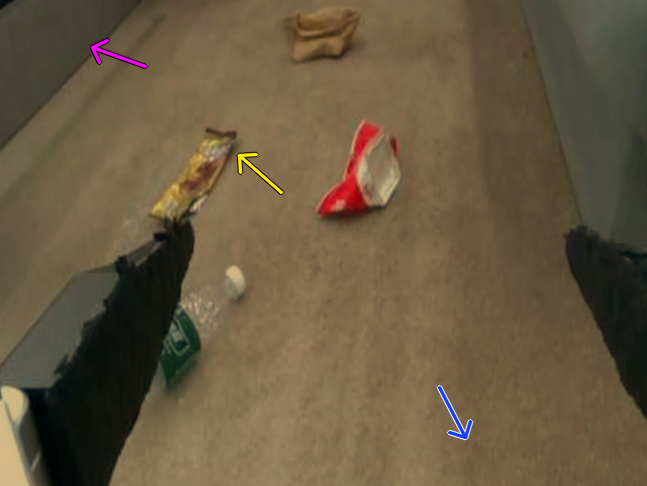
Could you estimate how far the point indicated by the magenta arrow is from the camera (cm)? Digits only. 140.7
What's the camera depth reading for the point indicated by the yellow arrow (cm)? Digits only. 88.5
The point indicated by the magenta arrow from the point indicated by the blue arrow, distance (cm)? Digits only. 141.6
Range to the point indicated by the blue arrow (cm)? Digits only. 46.2
